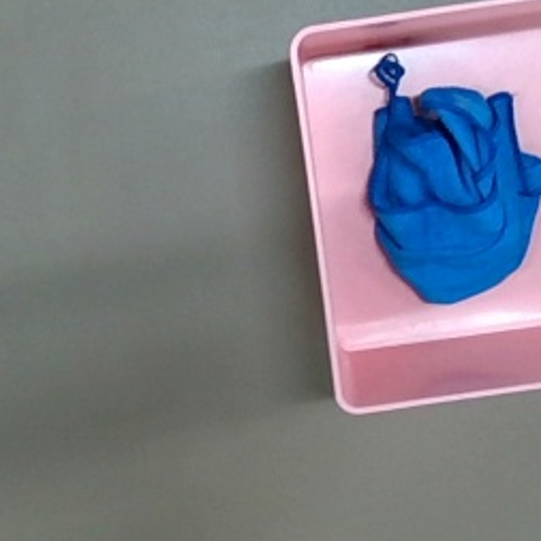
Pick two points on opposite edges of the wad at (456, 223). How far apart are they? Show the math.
Real span ~ 15.3 cm
Edges: (453, 303), (462, 87)
Apparent span = sqrt((462 - 453)**2 + (303 - 87)**2) = 216 px
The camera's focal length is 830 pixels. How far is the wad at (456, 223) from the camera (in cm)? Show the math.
Distance from the camera = focal length * real span / apparent span = 830 * 15.3 / 216 = 58.8 cm
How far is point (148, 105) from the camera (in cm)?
59.1
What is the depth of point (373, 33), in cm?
52.0
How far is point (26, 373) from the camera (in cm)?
63.7
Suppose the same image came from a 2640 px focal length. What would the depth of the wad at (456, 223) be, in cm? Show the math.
Distance from the camera = focal length * real span / apparent span = 2640 * 15.3 / 216 = 187.0 cm
